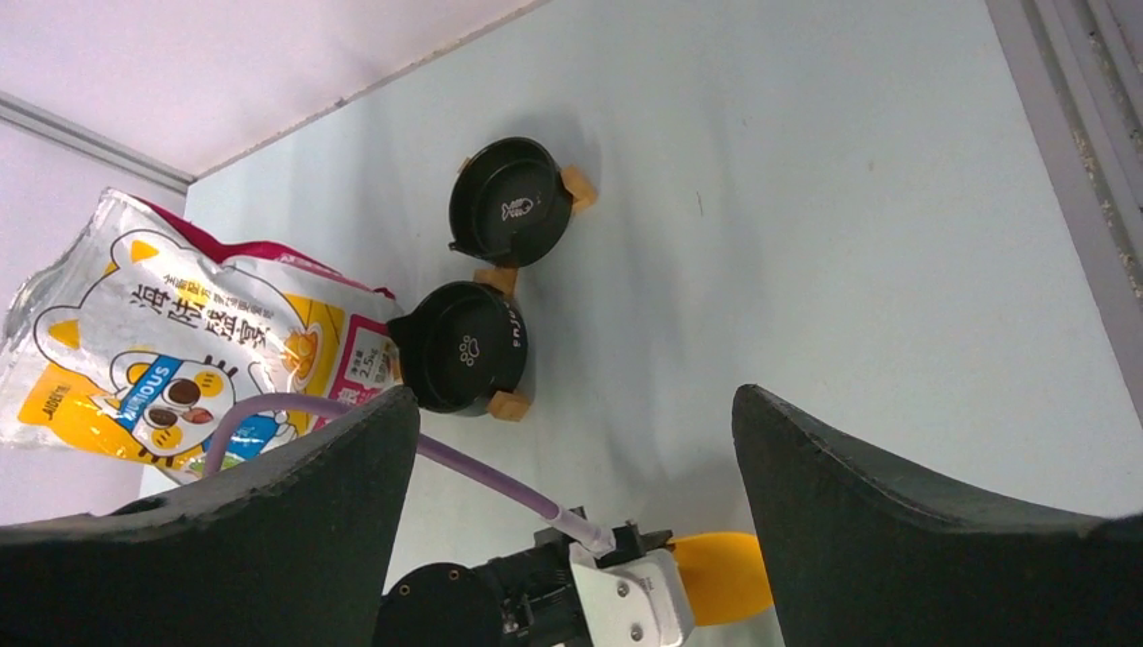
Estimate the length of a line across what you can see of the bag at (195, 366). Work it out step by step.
Physical size ≈ 20.6 cm
Edges: (173, 471), (221, 244)
Apparent size = √((221 − 173)² + (471 − 244)²) = 232 px
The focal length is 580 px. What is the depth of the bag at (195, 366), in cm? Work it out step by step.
Depth = focal length × physical size ÷ apparent size = 580 × 20.6 ÷ 232 = 51.5 cm
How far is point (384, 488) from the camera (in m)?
0.12
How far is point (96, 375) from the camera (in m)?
0.44
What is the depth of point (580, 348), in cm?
54.5
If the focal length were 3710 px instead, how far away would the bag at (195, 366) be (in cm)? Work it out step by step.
Depth = focal length × physical size ÷ apparent size = 3710 × 20.6 ÷ 232 = 329.4 cm
